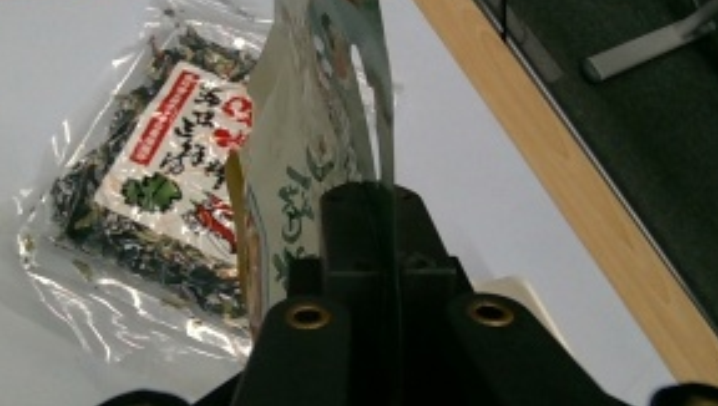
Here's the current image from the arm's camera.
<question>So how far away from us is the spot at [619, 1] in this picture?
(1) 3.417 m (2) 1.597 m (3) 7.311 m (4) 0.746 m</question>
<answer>(2)</answer>
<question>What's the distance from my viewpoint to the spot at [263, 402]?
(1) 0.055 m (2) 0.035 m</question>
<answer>(1)</answer>
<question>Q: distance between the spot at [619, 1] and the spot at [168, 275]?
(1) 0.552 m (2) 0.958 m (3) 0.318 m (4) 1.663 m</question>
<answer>(4)</answer>
